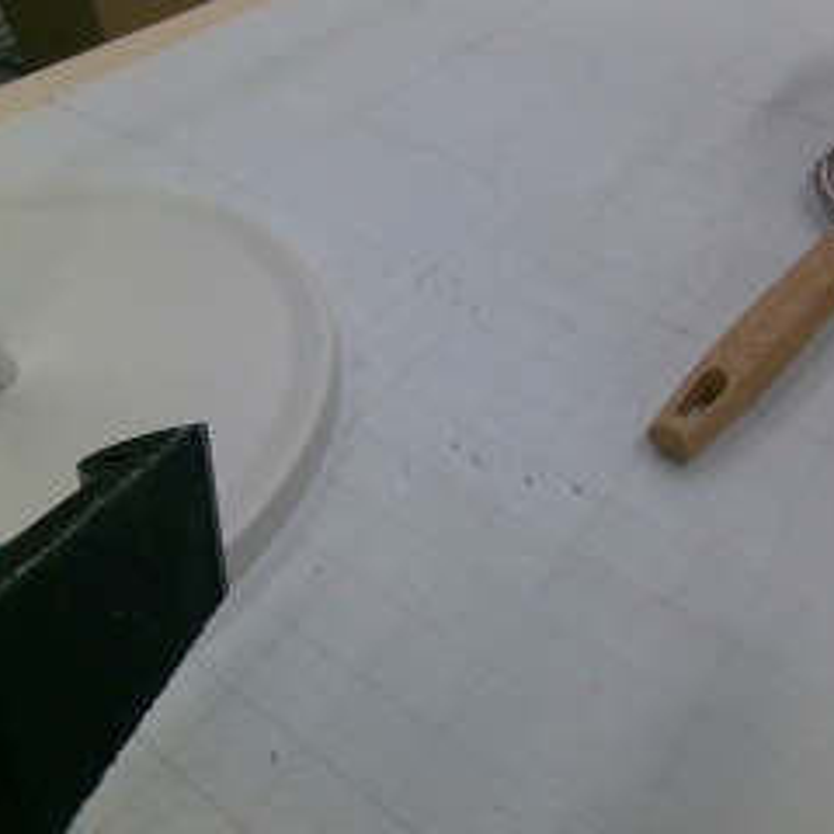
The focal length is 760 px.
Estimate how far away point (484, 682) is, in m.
0.181
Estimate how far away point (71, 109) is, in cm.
35.4
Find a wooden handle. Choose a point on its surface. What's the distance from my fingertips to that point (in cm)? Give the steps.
Where the fingertips would meet: pixel (572, 467), depth ≈ 11.4 cm
Wooden handle: pixel (776, 328), depth ≈ 24.1 cm
Forward = object depth − fingertip depth = 24.1 − 11.4 = 12.7 cm
Right of the fingertips ≈ 7.6 cm
Down from the fingertips ≈ -3.6 cm
Total distance = √(forward² + right² + down²) = √(12.7² + 7.6² + (-3.6)²) = 15.2 cm
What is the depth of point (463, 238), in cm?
29.7
